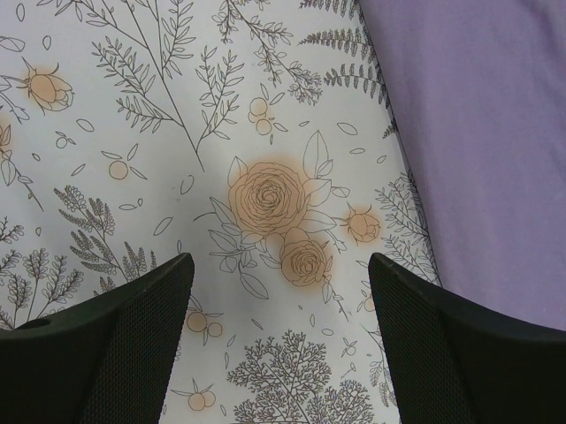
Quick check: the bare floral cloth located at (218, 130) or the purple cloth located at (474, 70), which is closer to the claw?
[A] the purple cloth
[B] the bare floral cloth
[B] the bare floral cloth
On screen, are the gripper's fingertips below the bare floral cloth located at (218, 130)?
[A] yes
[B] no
[A] yes
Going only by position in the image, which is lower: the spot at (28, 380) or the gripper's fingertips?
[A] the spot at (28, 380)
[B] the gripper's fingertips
[A] the spot at (28, 380)
